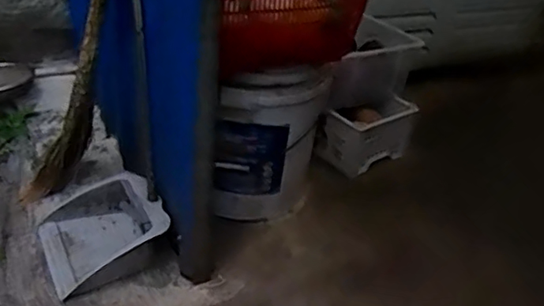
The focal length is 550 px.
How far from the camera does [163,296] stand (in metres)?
1.149

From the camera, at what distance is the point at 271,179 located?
1316 mm

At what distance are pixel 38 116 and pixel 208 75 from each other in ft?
3.123

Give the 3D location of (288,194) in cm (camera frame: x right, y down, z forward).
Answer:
(4.2, 10.5, 138.3)

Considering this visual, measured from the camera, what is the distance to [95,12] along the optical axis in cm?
122.4

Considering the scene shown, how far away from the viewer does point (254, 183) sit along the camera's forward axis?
51.33 inches

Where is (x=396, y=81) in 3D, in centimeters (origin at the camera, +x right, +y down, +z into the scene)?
(38.6, -22.0, 170.8)

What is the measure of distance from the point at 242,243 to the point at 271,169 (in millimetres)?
186

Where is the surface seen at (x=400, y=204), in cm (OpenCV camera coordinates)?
(34.6, 13.8, 147.8)

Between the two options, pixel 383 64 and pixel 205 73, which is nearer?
pixel 205 73

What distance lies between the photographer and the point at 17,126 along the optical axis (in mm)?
1664

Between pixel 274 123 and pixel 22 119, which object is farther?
pixel 22 119

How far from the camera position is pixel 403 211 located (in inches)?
56.83

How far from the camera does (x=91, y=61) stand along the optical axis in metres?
1.286

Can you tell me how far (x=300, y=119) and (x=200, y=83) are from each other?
364mm

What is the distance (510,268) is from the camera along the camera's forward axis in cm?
132.6

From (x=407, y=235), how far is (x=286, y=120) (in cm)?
40.8

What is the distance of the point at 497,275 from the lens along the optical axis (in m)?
1.294

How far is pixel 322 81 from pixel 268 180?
0.270 metres

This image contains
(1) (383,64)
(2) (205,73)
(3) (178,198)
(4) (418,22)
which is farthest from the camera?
(4) (418,22)

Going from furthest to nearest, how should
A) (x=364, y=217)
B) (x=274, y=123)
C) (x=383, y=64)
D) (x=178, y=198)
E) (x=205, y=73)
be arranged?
(x=383, y=64) → (x=364, y=217) → (x=274, y=123) → (x=178, y=198) → (x=205, y=73)

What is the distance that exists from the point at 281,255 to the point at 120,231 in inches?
15.19

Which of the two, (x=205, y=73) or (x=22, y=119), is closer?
(x=205, y=73)
